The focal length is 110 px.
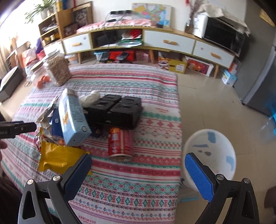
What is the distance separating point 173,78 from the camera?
0.413 meters

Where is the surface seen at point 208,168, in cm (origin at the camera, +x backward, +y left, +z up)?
(-6.9, -5.8, -4.5)

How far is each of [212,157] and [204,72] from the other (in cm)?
104.0

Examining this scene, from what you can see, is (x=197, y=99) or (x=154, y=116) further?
(x=197, y=99)

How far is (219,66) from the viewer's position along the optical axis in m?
0.932

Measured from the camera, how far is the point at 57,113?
0.228 meters

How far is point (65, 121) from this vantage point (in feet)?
0.567

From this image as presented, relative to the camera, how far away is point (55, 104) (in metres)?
0.223

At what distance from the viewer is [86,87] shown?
367mm

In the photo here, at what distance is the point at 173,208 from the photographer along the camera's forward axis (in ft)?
0.503

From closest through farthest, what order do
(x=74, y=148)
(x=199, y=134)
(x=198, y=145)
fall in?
(x=74, y=148)
(x=199, y=134)
(x=198, y=145)

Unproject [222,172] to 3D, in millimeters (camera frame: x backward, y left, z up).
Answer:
(-238, -270, -183)

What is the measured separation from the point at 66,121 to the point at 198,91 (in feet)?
3.183

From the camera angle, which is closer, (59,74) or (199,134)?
(199,134)

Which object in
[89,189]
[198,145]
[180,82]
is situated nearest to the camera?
[89,189]

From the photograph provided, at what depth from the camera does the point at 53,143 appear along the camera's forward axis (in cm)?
19.1

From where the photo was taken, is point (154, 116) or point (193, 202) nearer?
point (154, 116)

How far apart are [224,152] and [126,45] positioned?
1.068 meters

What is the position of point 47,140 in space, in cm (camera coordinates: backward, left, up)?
(-19.6, 21.6, -6.2)

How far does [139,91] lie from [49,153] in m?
0.301

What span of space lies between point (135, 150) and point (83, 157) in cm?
15.3

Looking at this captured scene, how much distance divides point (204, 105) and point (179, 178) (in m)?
0.731

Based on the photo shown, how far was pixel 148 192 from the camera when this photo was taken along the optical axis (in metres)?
0.175
